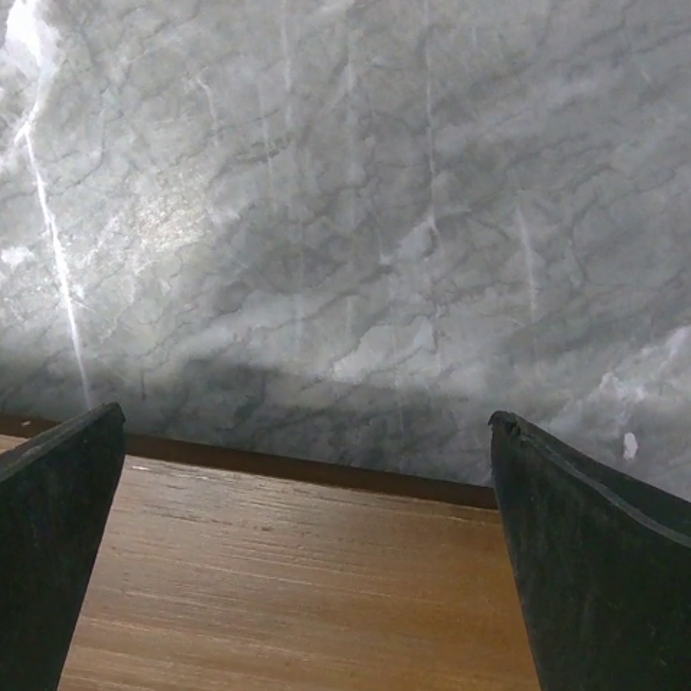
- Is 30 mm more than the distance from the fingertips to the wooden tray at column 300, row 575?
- no
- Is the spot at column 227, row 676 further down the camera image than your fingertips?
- yes
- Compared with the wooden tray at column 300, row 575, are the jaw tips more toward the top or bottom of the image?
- top
